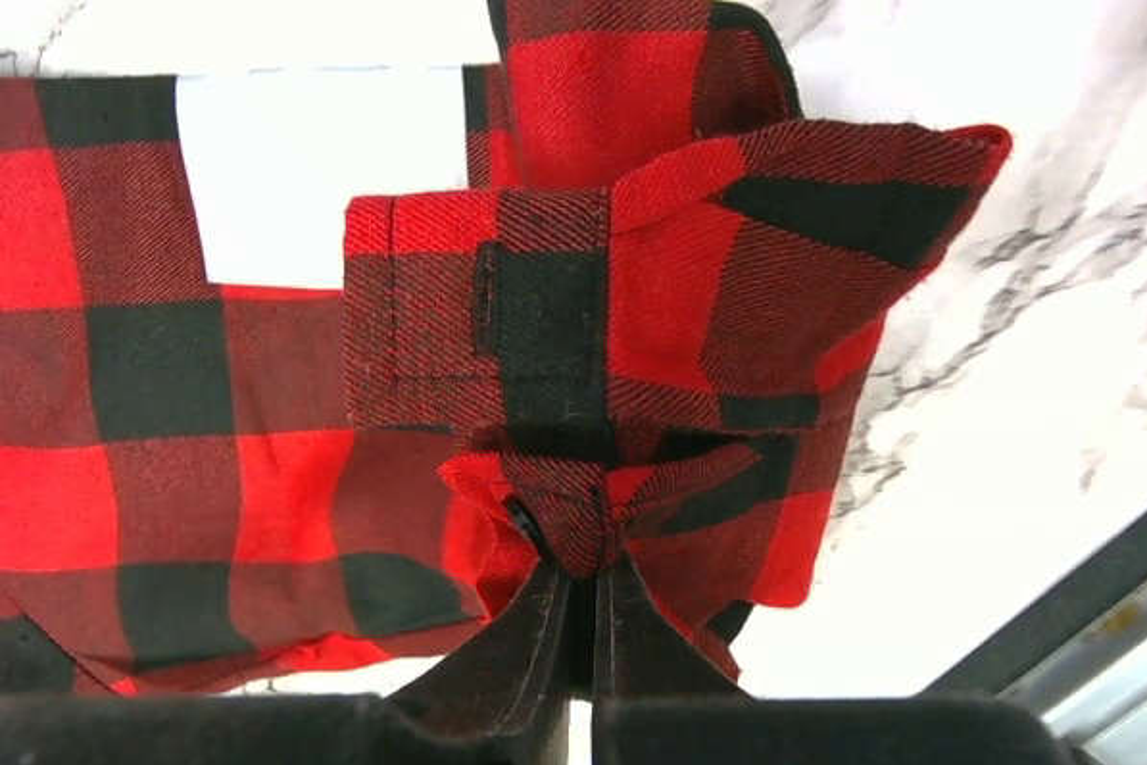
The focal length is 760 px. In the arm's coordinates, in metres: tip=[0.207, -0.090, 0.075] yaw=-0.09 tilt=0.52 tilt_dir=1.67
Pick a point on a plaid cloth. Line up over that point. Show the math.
Plaid cloth: at (621, 335)
Spot straight below the gripper: (621, 452)
Offset right in the picture ≈ 0.008 m
Offset up in the picture ≈ 0.047 m
Picture right, in the arm's axes = (cos(yaw), sin(yaw)) = (cos(-0.09), sin(-0.09)) = (0.996, -0.090)
Picture up, in the arm's axes = (-sin(yaw), cos(yaw)) = (0.090, 0.996)
Move = offset right * picture right + offset up * picture up = 0.008 * (0.996, -0.090) + 0.047 * (0.090, 0.996) = (0.012, 0.046) m
Goal = tip + move = (0.207, -0.090) + (0.012, 0.046) = (0.219, -0.044) m
Distance to move = sqrt(0.012^2 + 0.046^2) = 0.048 m
Lined up already (within 0.02 m)? 0.048 >= 0.02, so no
